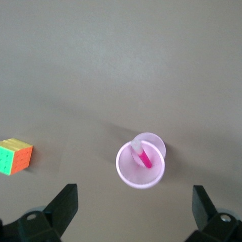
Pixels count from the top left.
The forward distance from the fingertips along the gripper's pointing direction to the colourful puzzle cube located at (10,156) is 10.7 inches.
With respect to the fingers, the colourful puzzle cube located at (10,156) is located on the left.
